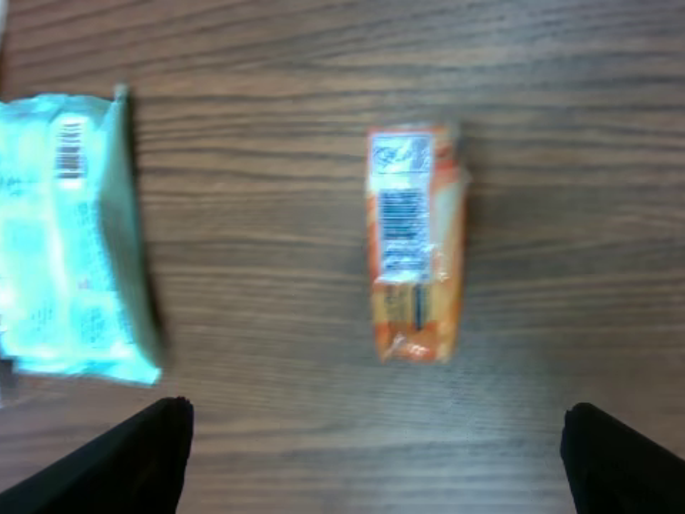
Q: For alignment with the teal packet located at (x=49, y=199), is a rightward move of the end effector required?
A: No.
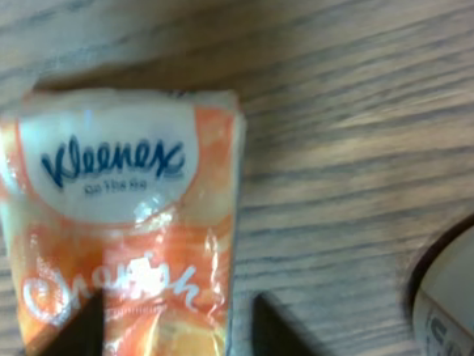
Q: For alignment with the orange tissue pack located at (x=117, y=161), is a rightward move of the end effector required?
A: No.
